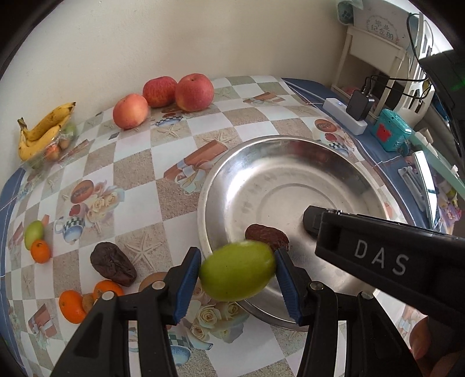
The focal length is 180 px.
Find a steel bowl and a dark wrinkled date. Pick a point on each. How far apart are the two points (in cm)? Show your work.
Steel bowl: pixel (268, 178), depth ≈ 22.1 cm
Dark wrinkled date: pixel (270, 236), depth ≈ 15.5 cm
Offset across the image ≈ 6.2 cm
Depth offset = 22.1 − 15.5 = 6.6 cm
Distance = √(offset across the image² + depth offset²) = √(6.2² + 6.6²) = 9.1 cm
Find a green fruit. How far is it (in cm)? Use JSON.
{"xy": [238, 270], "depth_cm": 9.3}
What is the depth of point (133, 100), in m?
0.236
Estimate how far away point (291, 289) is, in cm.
7.6
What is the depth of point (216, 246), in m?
0.152
